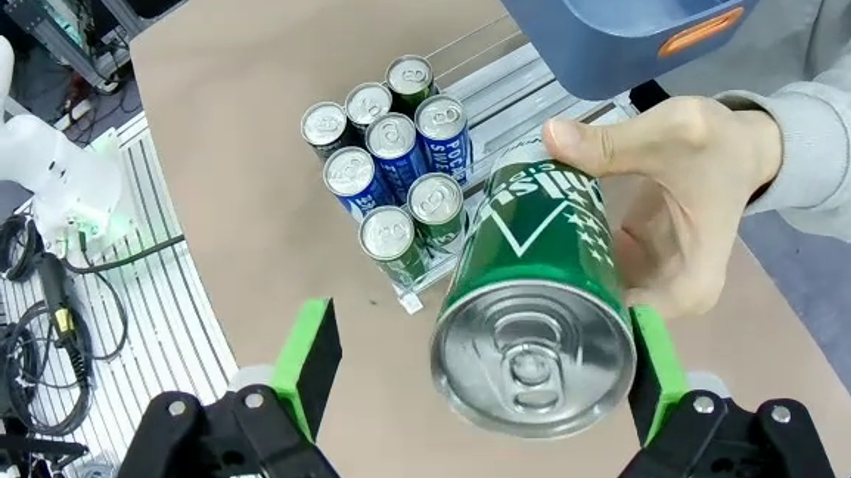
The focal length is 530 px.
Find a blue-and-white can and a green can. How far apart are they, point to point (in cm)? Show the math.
Blue-and-white can: pixel (391, 134), depth ~ 52.0 cm
Green can: pixel (388, 233), depth ~ 47.9 cm
Offset across the image ~ 9.3 cm
Depth offset = 52.0 - 47.9 = 4.1 cm
Distance = sqrt(offset across the image**2 + depth offset**2) = sqrt(9.3**2 + 4.1**2) = 10.2 cm
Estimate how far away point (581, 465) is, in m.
0.504
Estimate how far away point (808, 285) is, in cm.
142.9
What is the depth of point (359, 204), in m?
0.518
